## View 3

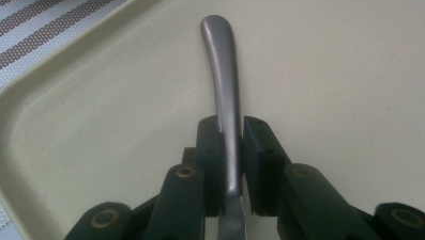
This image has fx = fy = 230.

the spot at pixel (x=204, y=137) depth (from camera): 8.8 centimetres
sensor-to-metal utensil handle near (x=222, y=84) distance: 10.4 centimetres
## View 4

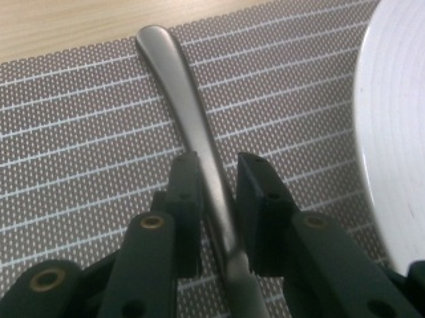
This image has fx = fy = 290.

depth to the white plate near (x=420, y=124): 9.7 centimetres
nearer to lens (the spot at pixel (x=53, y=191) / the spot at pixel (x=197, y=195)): the spot at pixel (x=197, y=195)
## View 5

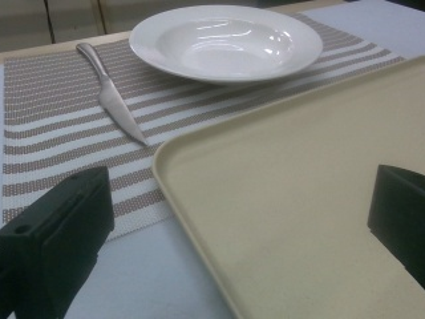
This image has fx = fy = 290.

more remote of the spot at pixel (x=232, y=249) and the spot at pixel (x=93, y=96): the spot at pixel (x=93, y=96)
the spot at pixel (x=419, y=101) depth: 29.0 centimetres
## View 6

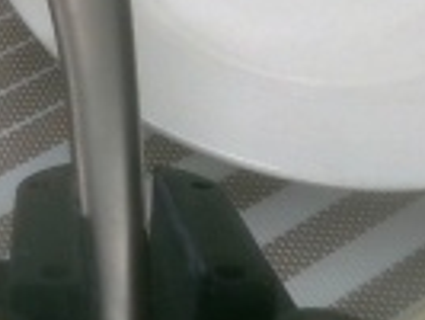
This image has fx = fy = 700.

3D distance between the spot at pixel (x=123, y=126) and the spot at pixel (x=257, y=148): 8.3 centimetres
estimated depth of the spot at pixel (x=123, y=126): 9.6 centimetres
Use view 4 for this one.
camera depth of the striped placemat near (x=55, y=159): 10.9 centimetres
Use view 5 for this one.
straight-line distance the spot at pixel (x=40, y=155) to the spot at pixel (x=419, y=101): 35.3 centimetres
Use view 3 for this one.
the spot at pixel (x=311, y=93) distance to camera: 13.6 centimetres
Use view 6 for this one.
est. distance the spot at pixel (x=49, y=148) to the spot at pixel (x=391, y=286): 10.2 centimetres
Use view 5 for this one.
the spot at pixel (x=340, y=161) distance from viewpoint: 22.3 centimetres
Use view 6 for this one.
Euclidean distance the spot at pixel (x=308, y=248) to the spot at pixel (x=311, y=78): 5.1 centimetres
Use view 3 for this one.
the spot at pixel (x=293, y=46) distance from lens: 14.4 centimetres
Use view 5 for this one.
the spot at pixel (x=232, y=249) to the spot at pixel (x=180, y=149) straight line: 8.7 centimetres
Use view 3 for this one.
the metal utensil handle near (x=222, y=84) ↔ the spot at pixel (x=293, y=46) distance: 6.8 centimetres
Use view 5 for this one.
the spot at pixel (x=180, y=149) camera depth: 22.1 centimetres
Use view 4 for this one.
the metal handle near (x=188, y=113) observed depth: 11.7 centimetres
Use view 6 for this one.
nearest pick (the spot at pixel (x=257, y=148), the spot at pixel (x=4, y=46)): the spot at pixel (x=257, y=148)
